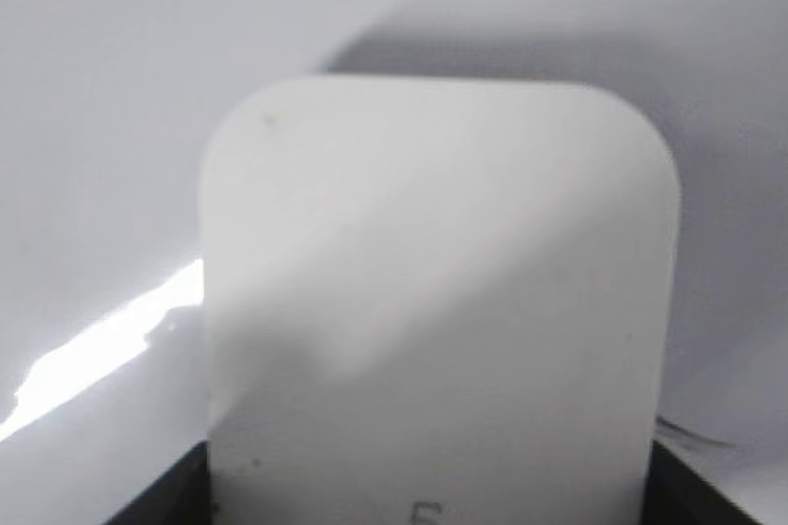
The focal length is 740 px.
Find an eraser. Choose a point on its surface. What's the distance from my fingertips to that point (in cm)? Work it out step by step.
Where the fingertips would meet: at (420, 485), depth ≈ 12.1 cm
Eraser: at (432, 371), depth ≈ 10.2 cm
Forward = object depth − fingertip depth = 10.2 − 12.1 = -1.9 cm
Right of the fingertips ≈ 0.2 cm
Down from the fingertips ≈ -2.0 cm
Total distance = √(forward² + right² + down²) = √((-1.9)² + 0.2² + (-2.0)²) = 2.8 cm
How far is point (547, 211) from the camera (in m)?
0.10
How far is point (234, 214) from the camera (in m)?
0.10
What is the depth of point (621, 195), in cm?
9.9
